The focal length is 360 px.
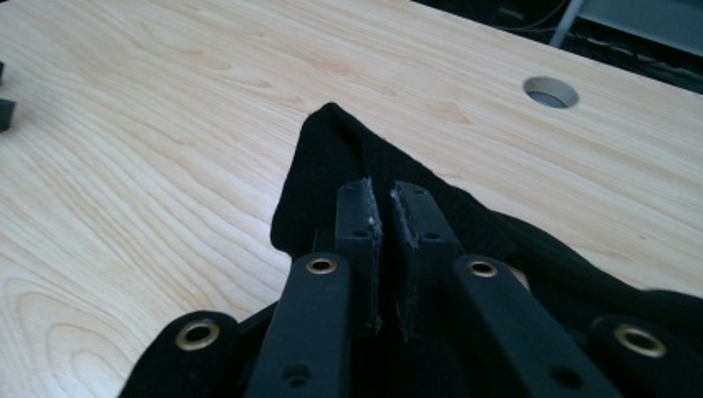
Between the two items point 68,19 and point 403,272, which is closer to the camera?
point 403,272

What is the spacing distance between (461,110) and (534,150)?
0.068m

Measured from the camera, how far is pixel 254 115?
0.967 ft

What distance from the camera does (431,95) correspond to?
12.64 inches

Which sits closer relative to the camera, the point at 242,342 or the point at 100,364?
the point at 242,342

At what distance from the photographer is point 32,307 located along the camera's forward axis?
7.47 inches

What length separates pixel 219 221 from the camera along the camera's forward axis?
0.228 metres

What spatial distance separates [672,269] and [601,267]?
0.146ft

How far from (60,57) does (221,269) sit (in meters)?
0.297

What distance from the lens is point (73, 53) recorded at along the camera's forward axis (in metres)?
0.342

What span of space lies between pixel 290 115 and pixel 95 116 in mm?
156

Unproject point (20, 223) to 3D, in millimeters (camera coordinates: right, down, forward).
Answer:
(-205, 15, 222)

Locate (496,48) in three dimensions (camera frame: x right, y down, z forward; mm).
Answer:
(153, -157, 377)

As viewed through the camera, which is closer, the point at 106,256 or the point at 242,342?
the point at 242,342

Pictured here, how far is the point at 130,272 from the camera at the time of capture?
0.204m

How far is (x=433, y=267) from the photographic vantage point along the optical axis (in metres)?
0.078

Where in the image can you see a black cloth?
[330,156]

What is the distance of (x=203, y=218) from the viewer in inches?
9.03
